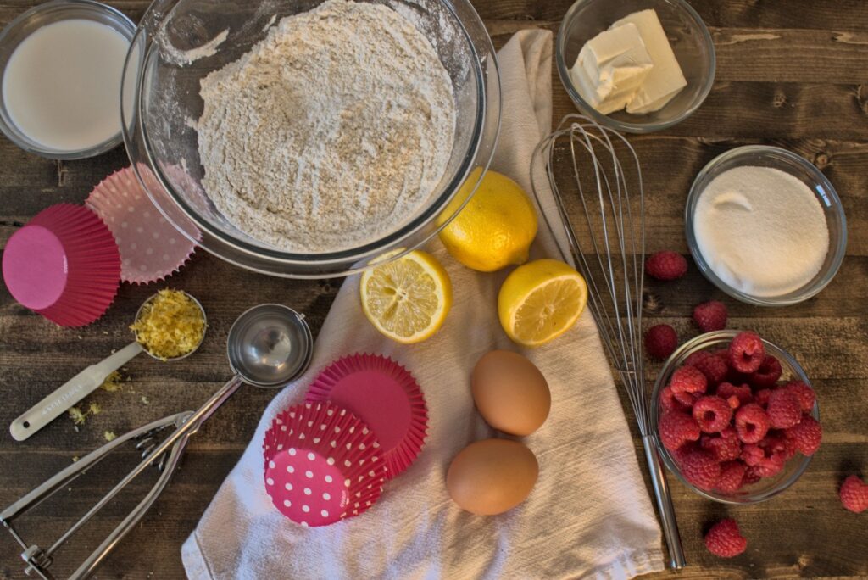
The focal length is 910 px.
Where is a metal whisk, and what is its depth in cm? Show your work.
Position in the image: (607, 260)
Edges: (572, 114), (680, 566)
Apparent span = sqrt((680 - 572)^2 + (566 - 114)^2) = 465 px
Physical span ≈ 29.1 cm
Distance from the camera = focal length * physical span / apparent span = 910 * 29.1 / 465 = 56.9 cm
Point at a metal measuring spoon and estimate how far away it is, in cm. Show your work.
Position in the image: (85, 384)
Edges: (10, 432), (202, 305)
Apparent span = sqrt((202 - 10)^2 + (432 - 305)^2) = 230 px
Physical span ≈ 13.4 cm
Distance from the camera = focal length * physical span / apparent span = 910 * 13.4 / 230 = 53.0 cm
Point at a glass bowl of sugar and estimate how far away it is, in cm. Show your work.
Position in the image: (765, 226)
Edges: (702, 170), (831, 281)
Apparent span = sqrt((831 - 702)^2 + (281 - 170)^2) = 170 px
Physical span ≈ 10.5 cm
Distance from the camera = focal length * physical span / apparent span = 910 * 10.5 / 170 = 56.2 cm
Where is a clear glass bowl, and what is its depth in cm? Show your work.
Position in the image: (787, 373)
Edges: (693, 338), (768, 499)
Apparent span = sqrt((768 - 693)^2 + (499 - 338)^2) = 178 px
Physical span ≈ 10.6 cm
Distance from the camera = focal length * physical span / apparent span = 910 * 10.6 / 178 = 54.2 cm
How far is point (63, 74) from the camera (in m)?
0.56
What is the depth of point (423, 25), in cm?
49.6
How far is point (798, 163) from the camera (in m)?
0.58
